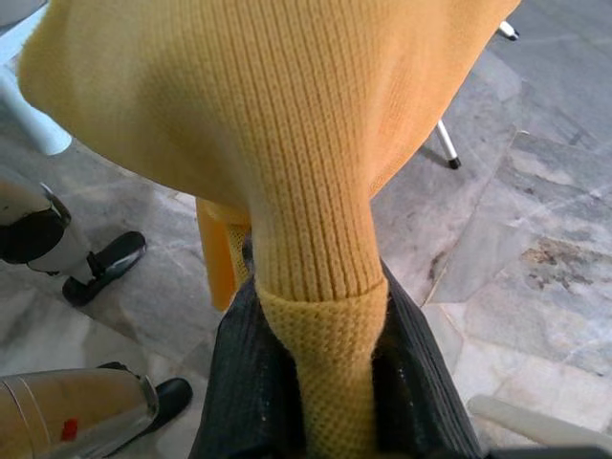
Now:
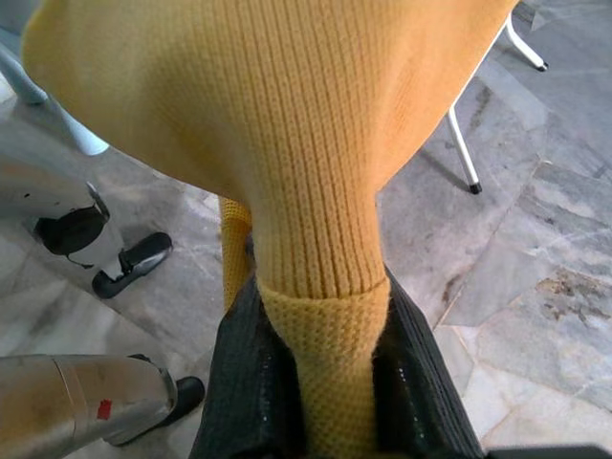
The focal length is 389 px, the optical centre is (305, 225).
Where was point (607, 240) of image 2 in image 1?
[587, 206]
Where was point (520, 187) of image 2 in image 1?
[499, 159]
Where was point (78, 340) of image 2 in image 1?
[53, 351]
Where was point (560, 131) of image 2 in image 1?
[535, 100]
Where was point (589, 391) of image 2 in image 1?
[577, 357]
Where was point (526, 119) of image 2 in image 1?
[500, 89]
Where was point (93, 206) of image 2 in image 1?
[49, 208]
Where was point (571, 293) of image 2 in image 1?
[554, 261]
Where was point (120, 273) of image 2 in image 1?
[92, 278]
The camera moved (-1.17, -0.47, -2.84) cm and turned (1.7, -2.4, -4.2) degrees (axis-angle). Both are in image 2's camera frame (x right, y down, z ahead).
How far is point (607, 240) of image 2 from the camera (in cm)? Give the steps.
Same point in image 1: (587, 206)
Lens distortion: small
With the camera's turn undone = (587, 206) rotated by (-1.7, 2.4, 4.2) degrees = (613, 239)
Disparity in x = 613 - 607 = 6 px, too small to triangulate
Depth by eye ~ 102.2 cm
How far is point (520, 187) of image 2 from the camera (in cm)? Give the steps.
Same point in image 1: (499, 159)
Lens distortion: small
With the camera's turn undone = (499, 159) rotated by (-1.7, 2.4, 4.2) degrees = (523, 185)
Disparity in x = 523 - 520 = 3 px, too small to triangulate
Depth by eye ~ 105.1 cm
